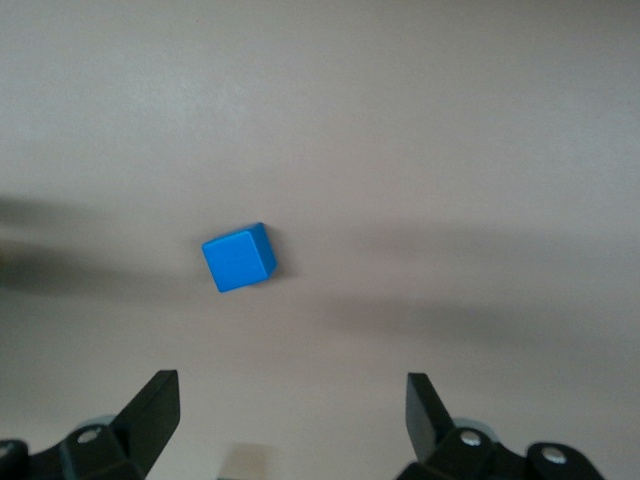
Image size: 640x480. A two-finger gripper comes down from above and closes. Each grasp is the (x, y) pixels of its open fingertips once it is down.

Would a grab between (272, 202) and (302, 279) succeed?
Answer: No

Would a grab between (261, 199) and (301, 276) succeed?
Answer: No

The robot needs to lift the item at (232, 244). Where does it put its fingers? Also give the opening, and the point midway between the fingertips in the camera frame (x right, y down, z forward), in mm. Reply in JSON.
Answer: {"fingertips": [[232, 212], [269, 289]], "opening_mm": 85, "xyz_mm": [-70, 10, 382]}

